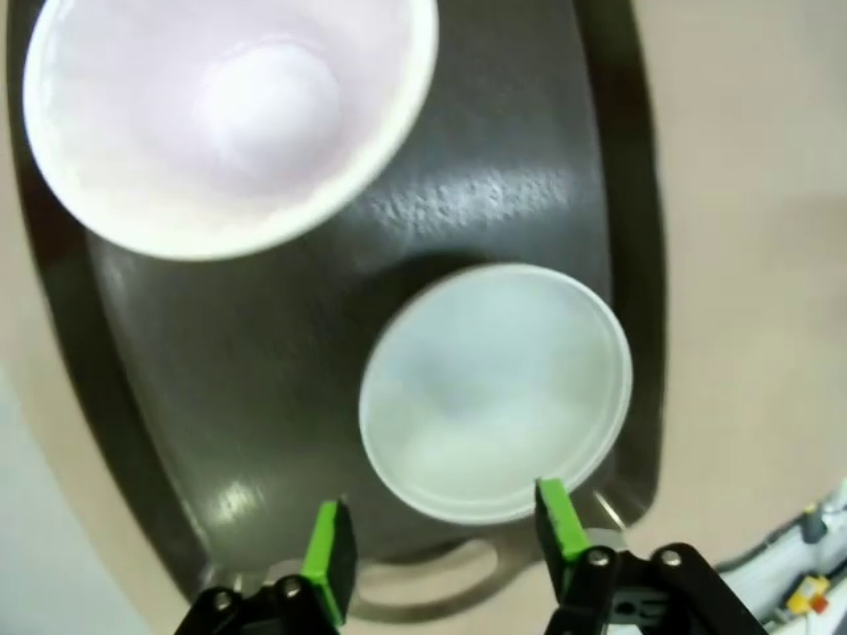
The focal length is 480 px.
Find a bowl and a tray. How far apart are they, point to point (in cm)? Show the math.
Bowl: at (496, 389), depth ≈ 23.3 cm
Tray: at (266, 398), depth ≈ 22.0 cm
Offset in the image plane ≈ 11.1 cm
Depth offset = 23.3 − 22.0 = 1.3 cm
Total distance = √(offset in the image plane² + depth offset²) = √(11.1² + 1.3²) = 11.2 cm
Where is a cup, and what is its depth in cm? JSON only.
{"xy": [226, 111], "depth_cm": 17.8}
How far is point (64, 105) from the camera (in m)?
0.084
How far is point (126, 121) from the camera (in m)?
0.110
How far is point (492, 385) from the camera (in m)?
0.232
